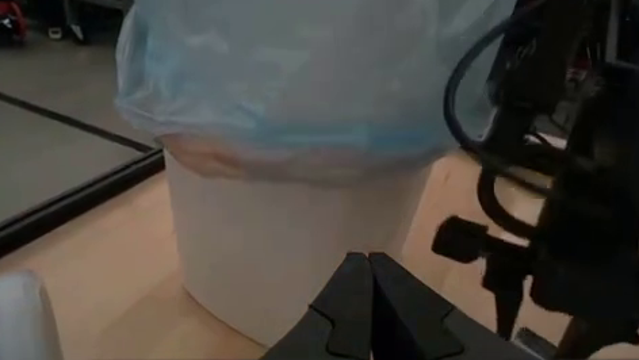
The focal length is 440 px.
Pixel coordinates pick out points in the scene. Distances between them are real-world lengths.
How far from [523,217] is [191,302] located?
40.1 cm

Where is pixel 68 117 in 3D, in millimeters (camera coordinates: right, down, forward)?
(-1365, -341, 2427)

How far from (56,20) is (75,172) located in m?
2.228

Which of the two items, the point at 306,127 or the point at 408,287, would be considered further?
the point at 306,127

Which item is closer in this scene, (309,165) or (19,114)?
(309,165)

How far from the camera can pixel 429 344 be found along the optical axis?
0.204ft

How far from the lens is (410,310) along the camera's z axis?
7.3 centimetres

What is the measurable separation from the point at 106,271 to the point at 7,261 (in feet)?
0.264

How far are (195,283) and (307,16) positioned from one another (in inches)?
8.78

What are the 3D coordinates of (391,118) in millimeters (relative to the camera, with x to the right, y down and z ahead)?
(35, -30, 212)

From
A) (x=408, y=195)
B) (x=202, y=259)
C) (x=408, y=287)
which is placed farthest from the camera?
(x=202, y=259)

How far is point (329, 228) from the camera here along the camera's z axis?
0.250 m

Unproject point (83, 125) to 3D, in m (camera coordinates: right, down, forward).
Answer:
(-1.256, -0.290, 2.372)

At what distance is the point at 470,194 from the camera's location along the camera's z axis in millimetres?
564

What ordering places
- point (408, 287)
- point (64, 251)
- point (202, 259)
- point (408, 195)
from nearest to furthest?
point (408, 287), point (408, 195), point (202, 259), point (64, 251)

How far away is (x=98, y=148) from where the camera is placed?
86.08 inches

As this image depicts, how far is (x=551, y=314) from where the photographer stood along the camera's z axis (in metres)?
0.384

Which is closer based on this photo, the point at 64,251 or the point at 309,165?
the point at 309,165

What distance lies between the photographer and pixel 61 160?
2.050 metres

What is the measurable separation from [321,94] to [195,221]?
13.9 cm

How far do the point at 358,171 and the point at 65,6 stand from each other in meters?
4.000

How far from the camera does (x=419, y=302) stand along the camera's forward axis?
7.6 centimetres

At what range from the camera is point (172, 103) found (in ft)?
0.788
